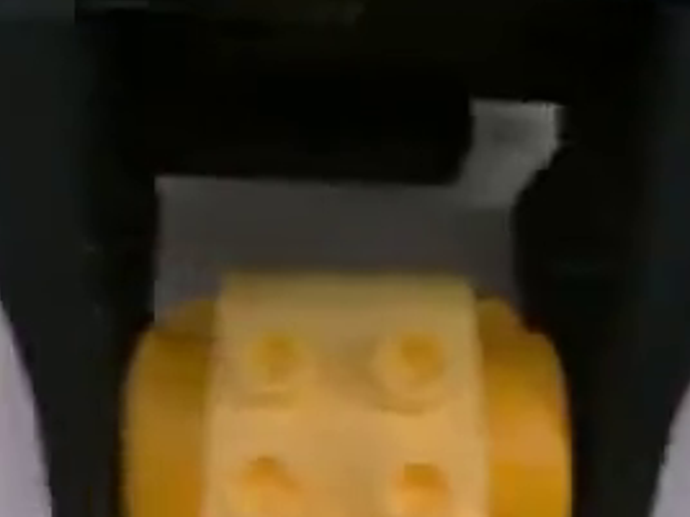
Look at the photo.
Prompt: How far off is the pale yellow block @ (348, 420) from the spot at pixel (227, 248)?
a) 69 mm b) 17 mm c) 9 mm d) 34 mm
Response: a) 69 mm

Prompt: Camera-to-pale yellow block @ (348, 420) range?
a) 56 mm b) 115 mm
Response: b) 115 mm

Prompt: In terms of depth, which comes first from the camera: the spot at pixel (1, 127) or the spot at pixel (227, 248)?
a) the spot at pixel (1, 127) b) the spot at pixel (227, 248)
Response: a) the spot at pixel (1, 127)

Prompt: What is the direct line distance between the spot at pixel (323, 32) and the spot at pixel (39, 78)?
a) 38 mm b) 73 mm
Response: a) 38 mm

